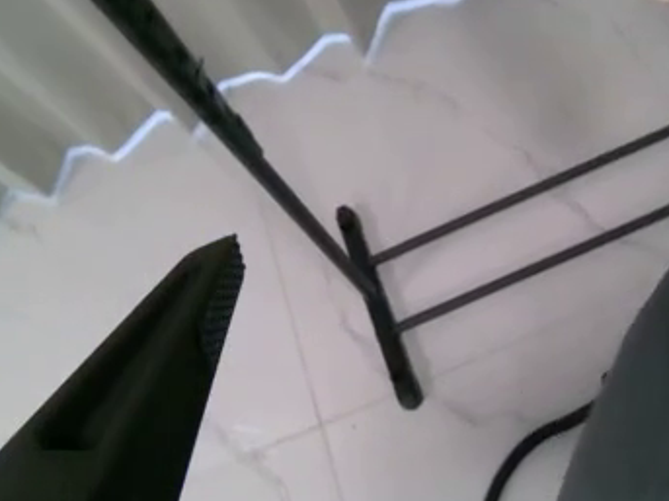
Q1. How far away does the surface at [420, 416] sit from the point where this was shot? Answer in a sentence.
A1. In camera coordinates, the surface at [420, 416] has a depth of 100.4 centimeters.

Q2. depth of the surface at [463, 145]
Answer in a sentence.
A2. In this image, the depth of the surface at [463, 145] is roughly 120.6 centimeters.

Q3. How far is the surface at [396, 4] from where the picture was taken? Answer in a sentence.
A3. The surface at [396, 4] is at a depth of 139.7 centimeters.

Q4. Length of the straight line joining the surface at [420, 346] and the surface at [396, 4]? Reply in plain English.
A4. Straight-line distance, the surface at [420, 346] to the surface at [396, 4]: 77.9 centimeters.

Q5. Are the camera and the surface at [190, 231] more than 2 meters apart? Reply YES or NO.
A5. NO

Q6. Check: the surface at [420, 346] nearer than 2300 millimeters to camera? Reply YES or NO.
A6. YES

